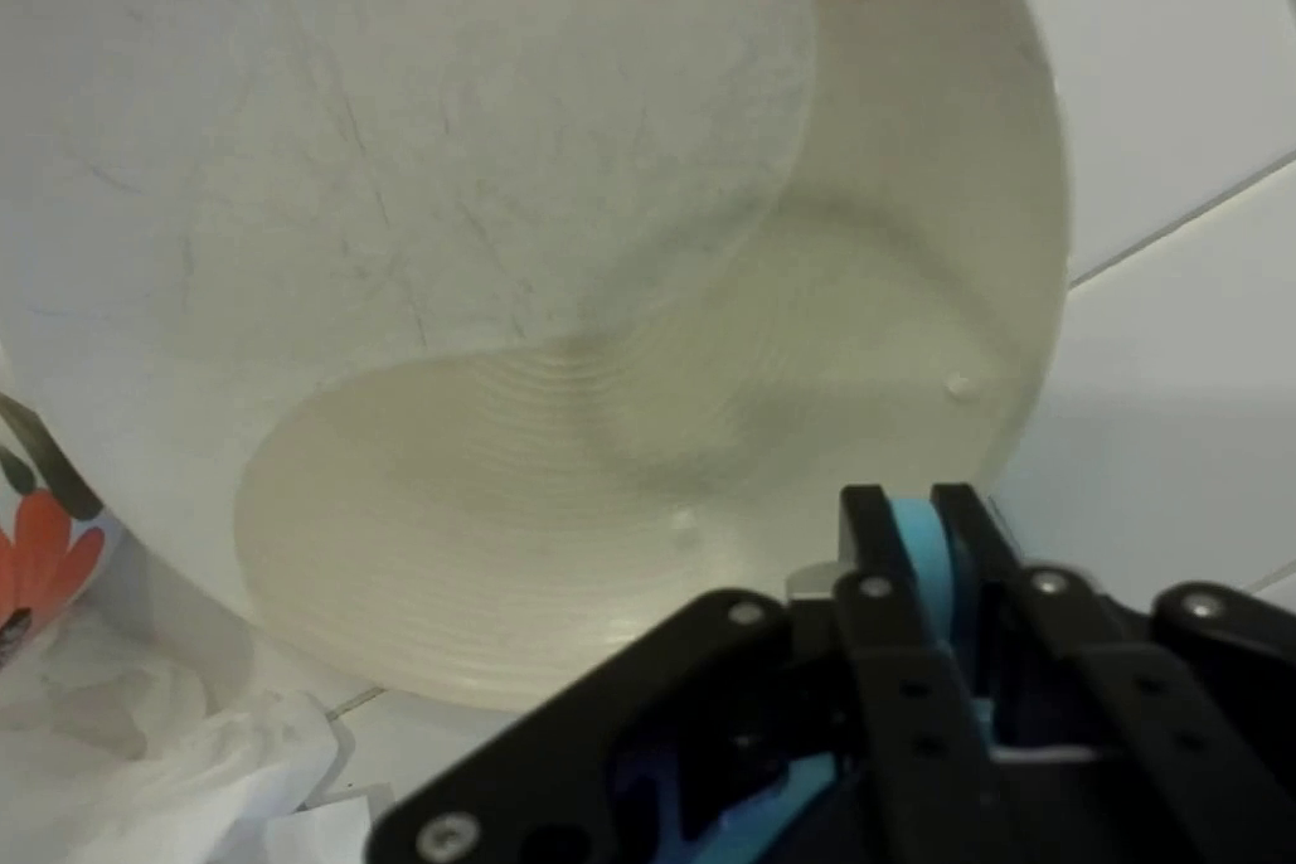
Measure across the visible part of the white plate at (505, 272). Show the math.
Real size ≈ 21.6 cm
Edge pixels: (4, 341), (1051, 341)
Apparent size = 1051 − 4 = 1047 px
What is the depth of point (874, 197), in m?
0.200
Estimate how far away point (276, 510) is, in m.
0.222
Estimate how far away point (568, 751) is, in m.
0.095
